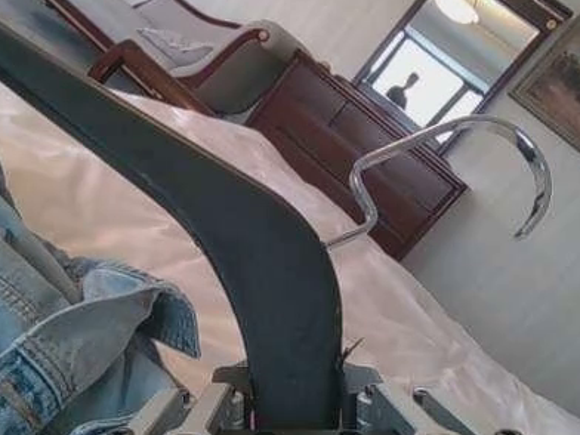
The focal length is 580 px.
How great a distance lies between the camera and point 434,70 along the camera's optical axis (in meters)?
3.401

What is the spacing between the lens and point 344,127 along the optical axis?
311.1cm

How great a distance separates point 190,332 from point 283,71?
9.858ft

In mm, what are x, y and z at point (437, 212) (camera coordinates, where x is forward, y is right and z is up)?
(2989, 747, 25)

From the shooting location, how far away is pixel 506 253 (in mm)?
3349

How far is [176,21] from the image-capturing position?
3724 mm

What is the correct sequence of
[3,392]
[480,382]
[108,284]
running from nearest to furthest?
[3,392]
[108,284]
[480,382]

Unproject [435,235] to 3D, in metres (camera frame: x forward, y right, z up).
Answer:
(3.463, 0.858, -0.111)

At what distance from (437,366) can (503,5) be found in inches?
107.70

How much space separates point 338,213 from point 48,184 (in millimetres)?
988

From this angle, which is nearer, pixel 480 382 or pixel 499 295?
pixel 480 382

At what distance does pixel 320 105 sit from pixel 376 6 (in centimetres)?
82.2

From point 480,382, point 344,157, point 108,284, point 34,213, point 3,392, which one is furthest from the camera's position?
point 344,157

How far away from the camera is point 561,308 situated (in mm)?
3273

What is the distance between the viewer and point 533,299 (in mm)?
3317

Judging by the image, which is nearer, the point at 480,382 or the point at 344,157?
the point at 480,382

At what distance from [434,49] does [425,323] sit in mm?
2461

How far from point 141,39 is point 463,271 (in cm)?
225.6

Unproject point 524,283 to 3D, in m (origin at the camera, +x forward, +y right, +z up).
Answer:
(3.327, 1.331, -0.376)

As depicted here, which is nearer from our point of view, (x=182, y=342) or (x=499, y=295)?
(x=182, y=342)

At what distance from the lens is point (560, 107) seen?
10.597 feet

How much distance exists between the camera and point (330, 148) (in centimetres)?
313.1

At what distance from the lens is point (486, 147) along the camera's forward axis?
132.25 inches
